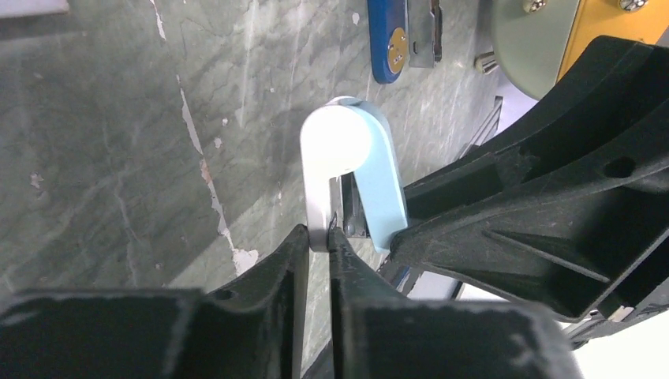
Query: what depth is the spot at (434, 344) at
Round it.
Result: 3 cm.
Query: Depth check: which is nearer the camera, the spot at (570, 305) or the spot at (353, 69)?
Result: The spot at (570, 305).
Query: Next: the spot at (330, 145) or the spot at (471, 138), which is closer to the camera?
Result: The spot at (330, 145).
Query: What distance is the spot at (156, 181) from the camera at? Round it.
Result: 12 cm.
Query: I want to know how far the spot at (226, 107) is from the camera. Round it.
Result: 13 cm.
